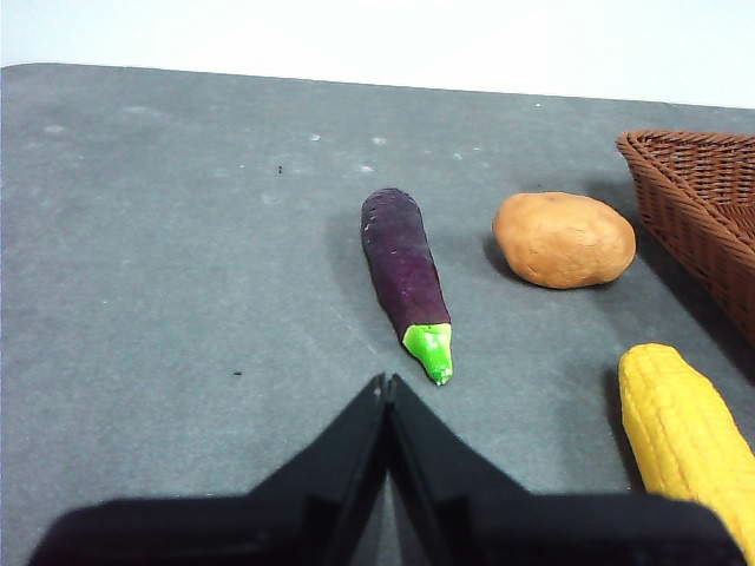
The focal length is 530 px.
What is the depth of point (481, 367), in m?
0.295
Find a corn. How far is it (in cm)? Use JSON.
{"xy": [688, 442], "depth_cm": 21.7}
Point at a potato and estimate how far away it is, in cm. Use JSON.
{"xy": [562, 239], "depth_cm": 33.2}
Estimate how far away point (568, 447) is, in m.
0.256
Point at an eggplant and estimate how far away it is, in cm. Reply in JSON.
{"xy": [404, 269], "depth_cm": 31.0}
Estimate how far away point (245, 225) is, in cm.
39.1
